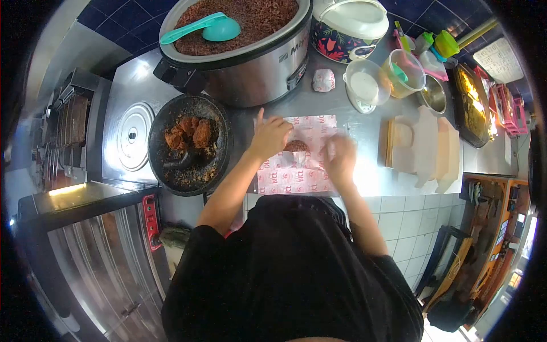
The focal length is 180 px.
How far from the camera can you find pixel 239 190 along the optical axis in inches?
16.04

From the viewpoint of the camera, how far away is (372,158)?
547 mm

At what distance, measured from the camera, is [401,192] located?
54.0 cm

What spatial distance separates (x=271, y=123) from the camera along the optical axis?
0.458 metres

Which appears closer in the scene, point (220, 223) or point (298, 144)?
point (220, 223)

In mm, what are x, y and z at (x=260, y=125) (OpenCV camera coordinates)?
(-37, -119, 462)

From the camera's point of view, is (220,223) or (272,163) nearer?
(220,223)

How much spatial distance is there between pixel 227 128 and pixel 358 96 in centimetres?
43.6

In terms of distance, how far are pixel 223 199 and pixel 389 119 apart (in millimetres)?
604

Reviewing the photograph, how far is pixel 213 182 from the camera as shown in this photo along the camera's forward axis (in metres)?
0.508

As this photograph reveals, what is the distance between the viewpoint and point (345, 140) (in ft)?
1.225

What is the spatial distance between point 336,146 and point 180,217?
63.7 cm

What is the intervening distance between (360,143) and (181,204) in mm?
717

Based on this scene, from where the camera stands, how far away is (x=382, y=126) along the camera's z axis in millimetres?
527

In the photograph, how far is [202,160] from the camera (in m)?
0.544

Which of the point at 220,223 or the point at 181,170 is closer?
the point at 220,223

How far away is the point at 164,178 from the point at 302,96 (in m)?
0.560

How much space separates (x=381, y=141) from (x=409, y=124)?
14.2cm

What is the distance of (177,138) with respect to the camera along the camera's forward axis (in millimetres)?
522

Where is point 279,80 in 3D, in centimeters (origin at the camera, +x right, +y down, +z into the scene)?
(1.5, -26.2, 46.7)

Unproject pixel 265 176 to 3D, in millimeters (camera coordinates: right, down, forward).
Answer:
(-29, 20, 572)
